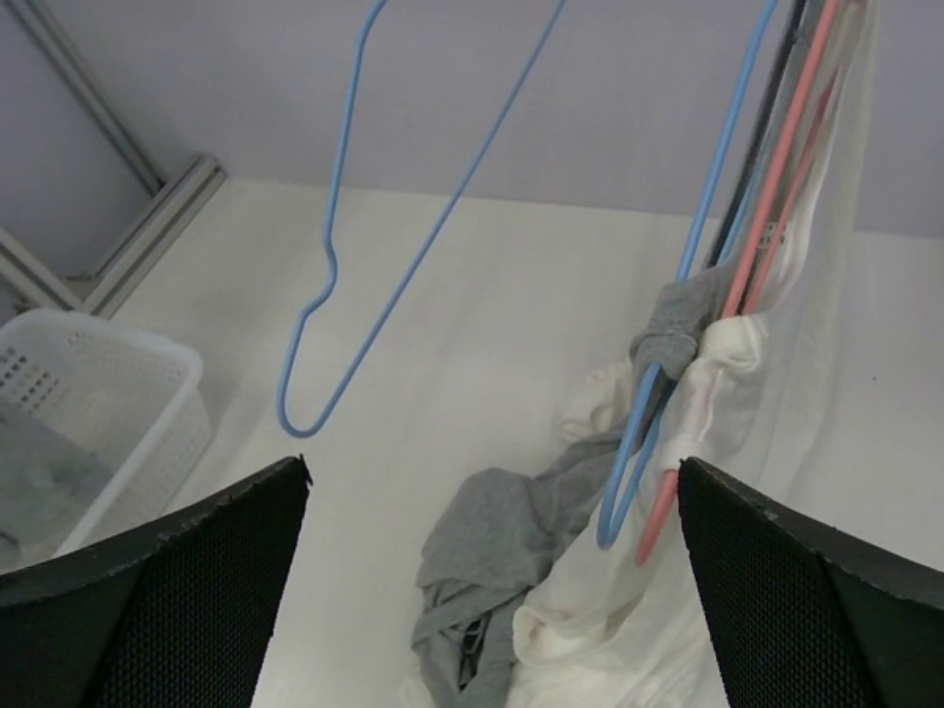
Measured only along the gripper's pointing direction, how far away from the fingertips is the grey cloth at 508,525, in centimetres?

14.7 cm.

